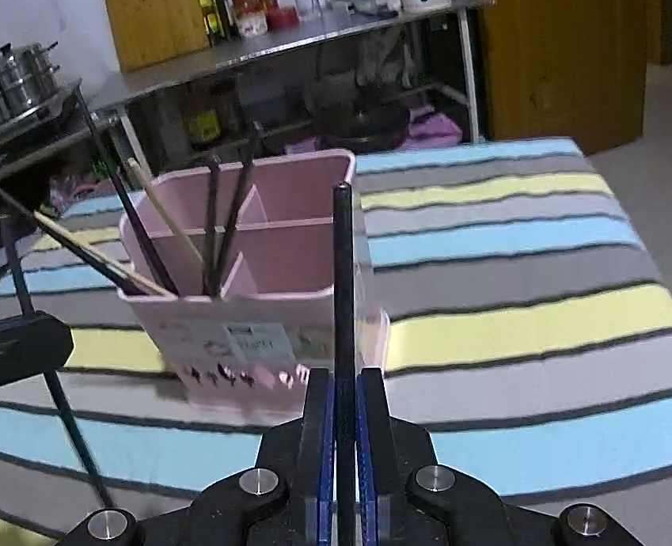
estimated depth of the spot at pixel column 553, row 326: 0.32 meters
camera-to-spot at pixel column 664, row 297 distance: 0.30 meters
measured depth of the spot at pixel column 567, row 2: 1.37 meters
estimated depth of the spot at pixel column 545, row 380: 0.28 meters
